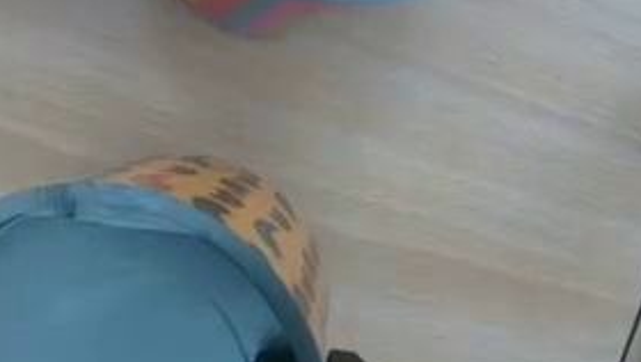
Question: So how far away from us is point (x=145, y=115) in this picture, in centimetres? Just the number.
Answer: 17.3

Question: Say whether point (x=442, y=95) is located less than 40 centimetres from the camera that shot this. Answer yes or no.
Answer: yes

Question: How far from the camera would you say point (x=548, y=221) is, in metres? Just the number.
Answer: 0.209

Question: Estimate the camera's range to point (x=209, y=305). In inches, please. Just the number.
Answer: 4.4

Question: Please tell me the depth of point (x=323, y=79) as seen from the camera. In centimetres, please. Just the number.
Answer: 18.6

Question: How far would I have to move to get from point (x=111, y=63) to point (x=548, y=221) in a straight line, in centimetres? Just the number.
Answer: 12.2

